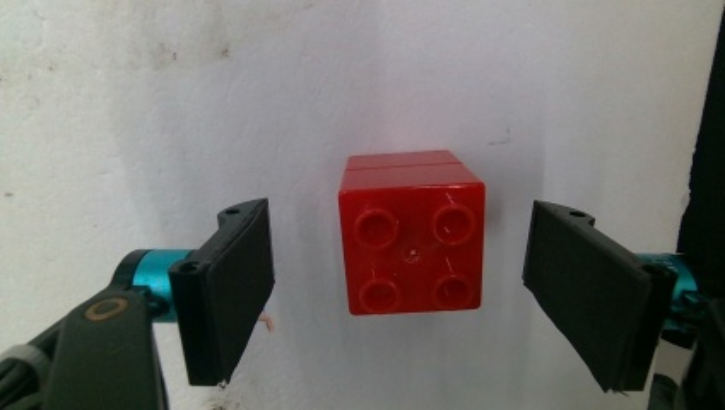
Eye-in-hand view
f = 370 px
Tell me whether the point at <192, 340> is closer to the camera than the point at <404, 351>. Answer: yes
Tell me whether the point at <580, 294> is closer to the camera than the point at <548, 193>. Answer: yes
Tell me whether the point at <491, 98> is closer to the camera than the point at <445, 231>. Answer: no
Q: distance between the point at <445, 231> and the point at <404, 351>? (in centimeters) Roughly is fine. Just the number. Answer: 8
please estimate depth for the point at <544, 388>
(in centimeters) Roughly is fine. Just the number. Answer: 14
